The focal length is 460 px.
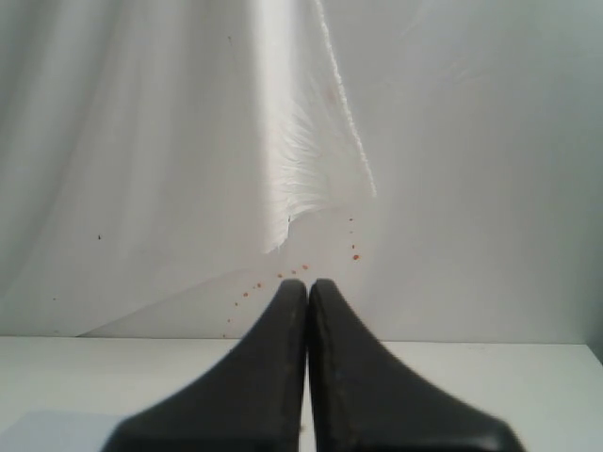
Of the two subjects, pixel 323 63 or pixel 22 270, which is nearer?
pixel 323 63

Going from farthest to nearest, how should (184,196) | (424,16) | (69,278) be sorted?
(69,278)
(184,196)
(424,16)

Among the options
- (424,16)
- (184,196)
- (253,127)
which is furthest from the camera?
(184,196)

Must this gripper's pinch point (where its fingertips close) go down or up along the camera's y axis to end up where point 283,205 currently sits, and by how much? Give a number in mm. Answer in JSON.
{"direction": "up", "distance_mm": 34}

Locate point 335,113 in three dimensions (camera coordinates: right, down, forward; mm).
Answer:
(48, -125, 627)

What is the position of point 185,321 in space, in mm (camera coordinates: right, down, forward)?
(-189, 190, 764)

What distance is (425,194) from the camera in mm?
644

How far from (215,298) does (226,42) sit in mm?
388

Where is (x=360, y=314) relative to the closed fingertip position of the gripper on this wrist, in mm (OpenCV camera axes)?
(91, 135, 598)

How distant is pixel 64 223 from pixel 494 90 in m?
0.658

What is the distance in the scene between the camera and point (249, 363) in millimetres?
76

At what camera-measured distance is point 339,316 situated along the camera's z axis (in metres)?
0.094

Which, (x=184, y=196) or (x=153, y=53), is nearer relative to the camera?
(x=153, y=53)

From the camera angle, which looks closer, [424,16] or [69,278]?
[424,16]

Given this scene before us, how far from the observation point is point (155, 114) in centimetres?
66.0

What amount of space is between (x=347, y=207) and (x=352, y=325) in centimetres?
57.9

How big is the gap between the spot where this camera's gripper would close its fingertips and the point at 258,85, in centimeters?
53.4

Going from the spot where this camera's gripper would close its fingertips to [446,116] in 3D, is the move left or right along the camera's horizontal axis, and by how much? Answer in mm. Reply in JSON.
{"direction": "right", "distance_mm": 188}

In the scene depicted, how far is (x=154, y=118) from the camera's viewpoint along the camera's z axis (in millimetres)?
662

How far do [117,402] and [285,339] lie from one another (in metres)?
0.632

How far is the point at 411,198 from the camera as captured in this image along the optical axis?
2.129ft

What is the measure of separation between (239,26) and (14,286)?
579 mm

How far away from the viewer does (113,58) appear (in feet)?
2.123

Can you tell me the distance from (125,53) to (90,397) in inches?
18.57

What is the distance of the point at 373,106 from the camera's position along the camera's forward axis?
618 mm

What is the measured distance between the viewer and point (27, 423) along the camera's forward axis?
593 millimetres

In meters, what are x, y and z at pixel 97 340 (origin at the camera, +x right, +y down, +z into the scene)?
(-0.342, 0.226, 0.789)
